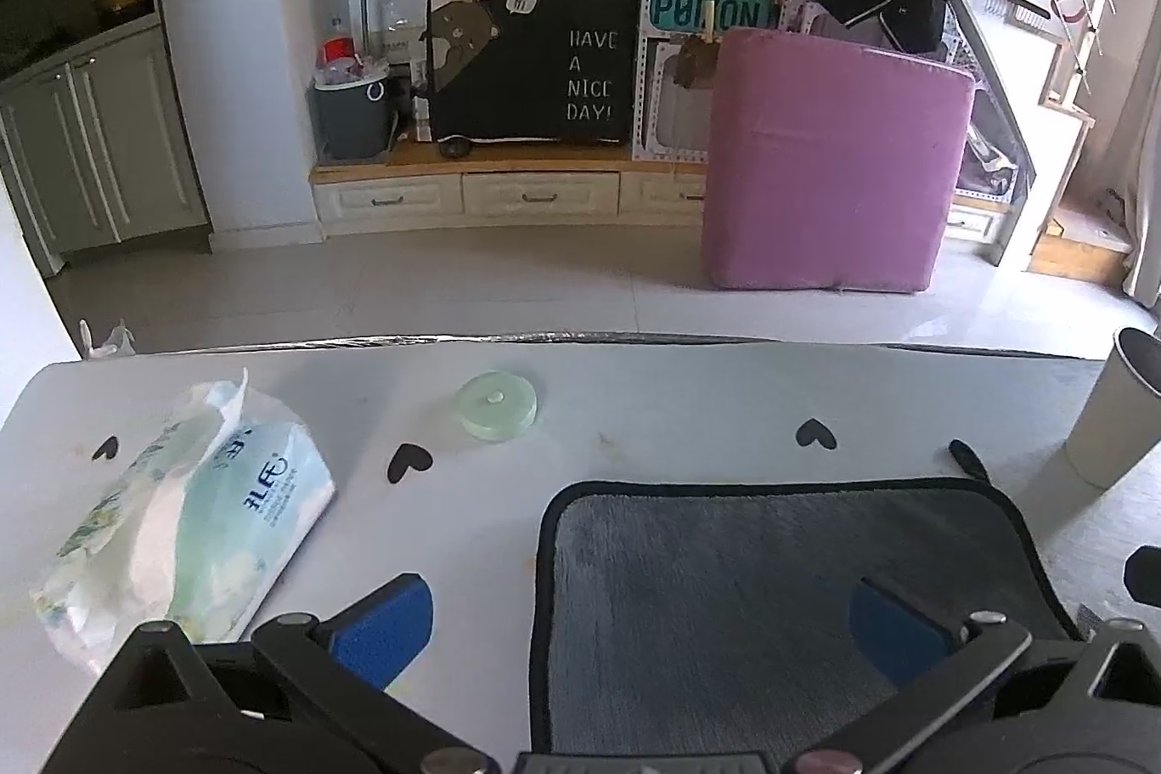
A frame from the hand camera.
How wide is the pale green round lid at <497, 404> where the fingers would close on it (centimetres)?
About 5.1 centimetres.

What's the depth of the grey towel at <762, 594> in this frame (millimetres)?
About 308 millimetres.

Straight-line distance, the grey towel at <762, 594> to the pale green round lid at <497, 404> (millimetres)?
About 193 millimetres.

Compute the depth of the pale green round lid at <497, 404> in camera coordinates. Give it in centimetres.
About 38.1 centimetres.

